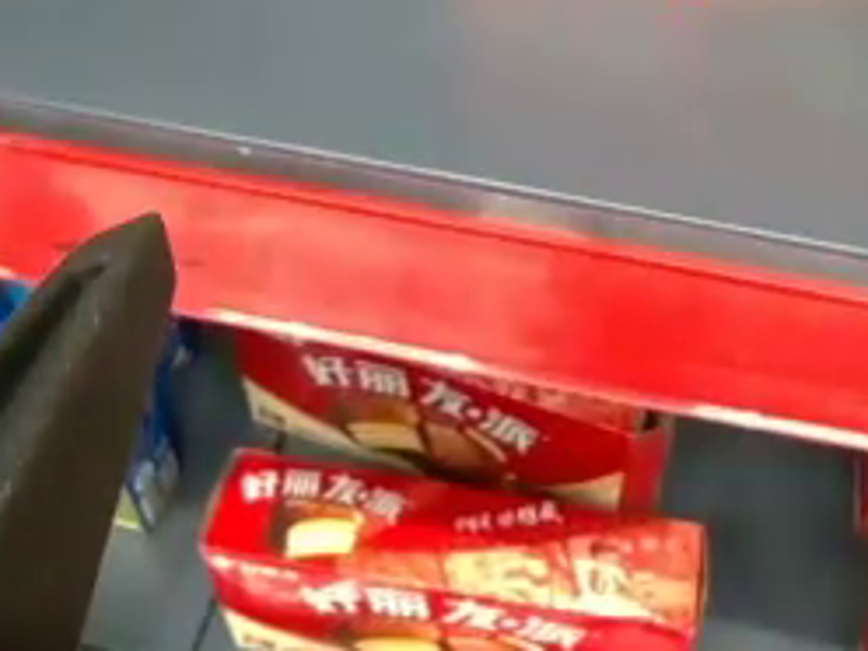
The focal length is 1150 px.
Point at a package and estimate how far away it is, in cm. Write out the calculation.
Position in the image: (383, 568)
Opposite edges: (203, 539), (699, 625)
Apparent span = √((699 - 203)² + (625 - 539)²) = 503 px
True span ≈ 24.2 cm
Distance = focal length × true span / apparent span = 1150 × 24.2 / 503 = 55.3 cm
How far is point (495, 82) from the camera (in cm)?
30.6
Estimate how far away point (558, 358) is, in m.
0.296
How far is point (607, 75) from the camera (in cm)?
31.0
